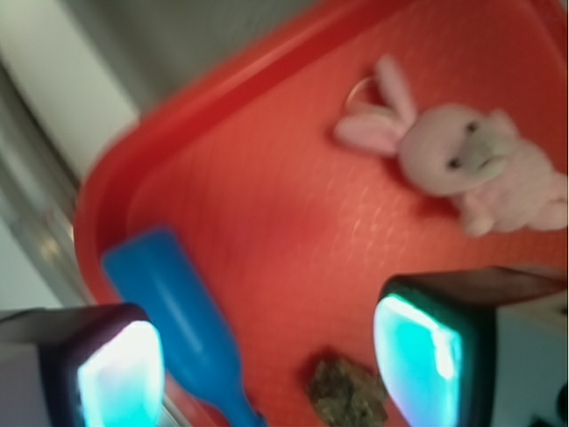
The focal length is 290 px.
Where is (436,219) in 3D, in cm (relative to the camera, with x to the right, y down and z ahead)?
(8.5, 0.1, 14.6)

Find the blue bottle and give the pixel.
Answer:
(179, 311)

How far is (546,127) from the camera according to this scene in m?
0.14

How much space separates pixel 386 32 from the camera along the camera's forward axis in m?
0.14

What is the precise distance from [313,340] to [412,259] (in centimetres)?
6.6

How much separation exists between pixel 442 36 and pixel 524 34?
0.174 ft

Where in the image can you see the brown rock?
(347,391)

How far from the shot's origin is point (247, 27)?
137 millimetres

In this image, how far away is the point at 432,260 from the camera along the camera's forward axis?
14.8cm

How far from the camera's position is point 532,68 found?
140 mm

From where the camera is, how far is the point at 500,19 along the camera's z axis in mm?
138

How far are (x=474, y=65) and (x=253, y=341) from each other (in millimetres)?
180

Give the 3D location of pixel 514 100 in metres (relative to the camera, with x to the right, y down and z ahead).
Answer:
(0.128, -0.061, 0.141)

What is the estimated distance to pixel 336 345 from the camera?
0.15 meters

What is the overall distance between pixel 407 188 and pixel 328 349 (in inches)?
3.60

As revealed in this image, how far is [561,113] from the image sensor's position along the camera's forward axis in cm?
14.2
